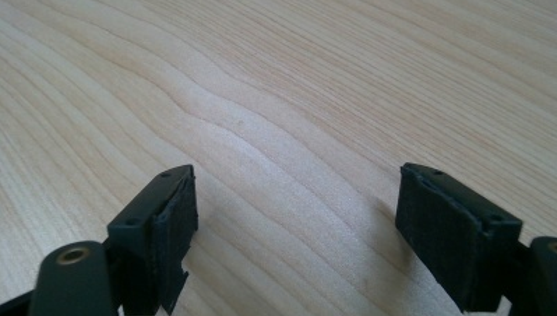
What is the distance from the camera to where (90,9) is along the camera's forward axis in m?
0.160

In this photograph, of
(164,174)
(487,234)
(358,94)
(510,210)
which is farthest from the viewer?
(358,94)

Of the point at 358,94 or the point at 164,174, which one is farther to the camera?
the point at 358,94

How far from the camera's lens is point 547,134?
129 millimetres

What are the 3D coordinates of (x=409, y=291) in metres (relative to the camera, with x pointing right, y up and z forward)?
(0.041, -0.042, 0.095)

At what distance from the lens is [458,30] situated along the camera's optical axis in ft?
0.534

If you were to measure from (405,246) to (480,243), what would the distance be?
0.043 m

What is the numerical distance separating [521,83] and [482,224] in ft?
0.392

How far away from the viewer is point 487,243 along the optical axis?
2.41 inches

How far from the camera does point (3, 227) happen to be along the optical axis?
0.330ft

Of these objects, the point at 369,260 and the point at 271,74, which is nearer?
the point at 369,260

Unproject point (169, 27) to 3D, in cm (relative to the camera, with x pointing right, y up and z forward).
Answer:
(-5.6, 6.8, 15.6)

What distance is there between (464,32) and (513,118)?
57 millimetres

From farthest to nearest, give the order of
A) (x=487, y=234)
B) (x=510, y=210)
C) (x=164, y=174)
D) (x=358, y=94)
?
(x=358, y=94), (x=510, y=210), (x=164, y=174), (x=487, y=234)

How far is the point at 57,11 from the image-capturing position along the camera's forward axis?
6.25 inches

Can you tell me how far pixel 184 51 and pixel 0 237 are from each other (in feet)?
0.342

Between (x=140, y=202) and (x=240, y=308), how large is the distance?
4.7 centimetres

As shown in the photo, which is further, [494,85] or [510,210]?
[494,85]

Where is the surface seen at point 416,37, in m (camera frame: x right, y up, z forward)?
(0.071, 0.062, 0.159)

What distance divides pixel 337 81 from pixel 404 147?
0.043 meters

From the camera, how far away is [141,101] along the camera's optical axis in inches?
5.15

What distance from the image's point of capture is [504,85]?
14.3 centimetres

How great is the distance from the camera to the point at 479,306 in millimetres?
65
